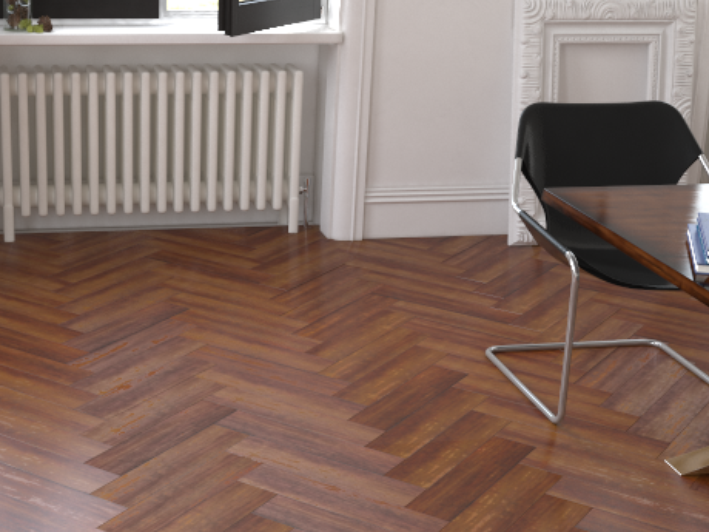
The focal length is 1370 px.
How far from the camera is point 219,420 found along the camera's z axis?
4.10 metres

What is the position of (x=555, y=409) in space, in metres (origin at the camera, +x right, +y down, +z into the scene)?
(0.62, 0.45, 4.33)

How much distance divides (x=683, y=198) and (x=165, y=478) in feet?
5.32

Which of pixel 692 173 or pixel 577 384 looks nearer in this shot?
pixel 577 384

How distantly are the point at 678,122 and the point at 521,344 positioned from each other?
0.91m

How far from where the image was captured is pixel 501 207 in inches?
244

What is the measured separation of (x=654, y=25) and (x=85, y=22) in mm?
2452

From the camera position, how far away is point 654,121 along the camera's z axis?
464 centimetres

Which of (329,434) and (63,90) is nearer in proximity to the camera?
(329,434)

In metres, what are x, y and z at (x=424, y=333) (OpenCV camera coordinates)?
(0.25, 0.24, 4.93)

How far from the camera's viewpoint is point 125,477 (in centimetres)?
370

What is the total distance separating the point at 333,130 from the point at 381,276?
74 centimetres

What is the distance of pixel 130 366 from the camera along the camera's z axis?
447 centimetres

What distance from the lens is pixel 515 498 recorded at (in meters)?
3.72

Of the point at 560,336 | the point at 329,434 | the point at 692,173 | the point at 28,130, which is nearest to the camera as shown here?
the point at 329,434

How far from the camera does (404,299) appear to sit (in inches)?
208

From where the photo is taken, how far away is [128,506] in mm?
3537

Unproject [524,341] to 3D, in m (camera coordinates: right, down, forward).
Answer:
(0.60, 0.27, 4.91)

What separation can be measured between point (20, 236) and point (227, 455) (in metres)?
2.34

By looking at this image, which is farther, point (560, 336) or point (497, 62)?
point (497, 62)

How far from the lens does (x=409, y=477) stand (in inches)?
150

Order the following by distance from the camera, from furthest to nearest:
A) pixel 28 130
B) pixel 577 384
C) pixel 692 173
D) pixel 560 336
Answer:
pixel 692 173 → pixel 28 130 → pixel 560 336 → pixel 577 384

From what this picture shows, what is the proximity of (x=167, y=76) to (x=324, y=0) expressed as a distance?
0.78 metres
